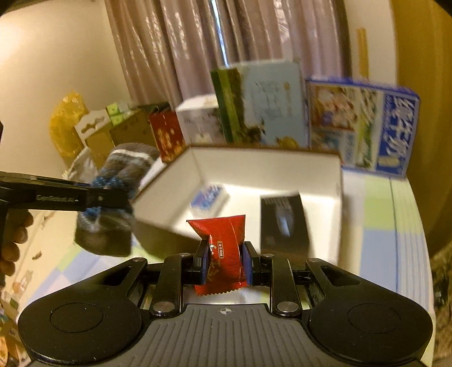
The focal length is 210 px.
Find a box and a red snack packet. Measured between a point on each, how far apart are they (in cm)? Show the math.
Box: at (366, 121), depth ≈ 38.1 cm
Red snack packet: at (225, 233), depth ≈ 14.1 cm
Offset in the image plane ≈ 37.3 cm
Depth offset = 38.1 - 14.1 = 24.0 cm
Distance = √(offset in the image plane² + depth offset²) = √(37.3² + 24.0²) = 44.4 cm
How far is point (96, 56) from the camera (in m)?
1.270
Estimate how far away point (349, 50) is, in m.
0.865
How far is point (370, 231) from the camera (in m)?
0.330
